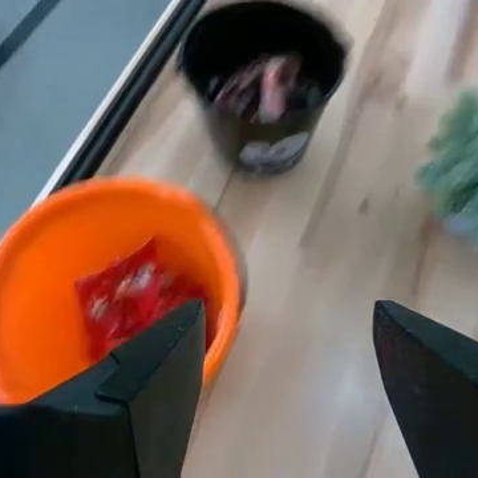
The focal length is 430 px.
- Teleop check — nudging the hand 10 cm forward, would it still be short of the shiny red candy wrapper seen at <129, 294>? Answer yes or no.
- yes
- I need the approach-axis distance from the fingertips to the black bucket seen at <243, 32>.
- About 37 cm along the axis.
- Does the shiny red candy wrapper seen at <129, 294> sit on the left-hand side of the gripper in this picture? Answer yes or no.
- yes
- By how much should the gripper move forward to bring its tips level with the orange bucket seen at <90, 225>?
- Close to 21 cm.
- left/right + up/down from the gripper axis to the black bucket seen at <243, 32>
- The gripper should go 2 cm left and 11 cm up.
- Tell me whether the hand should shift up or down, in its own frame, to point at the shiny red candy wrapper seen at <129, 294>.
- The gripper should go down.
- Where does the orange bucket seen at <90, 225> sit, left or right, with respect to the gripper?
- Left, as far as I can tell.
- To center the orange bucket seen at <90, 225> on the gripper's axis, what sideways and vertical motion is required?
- Go 13 cm left and 4 cm down.
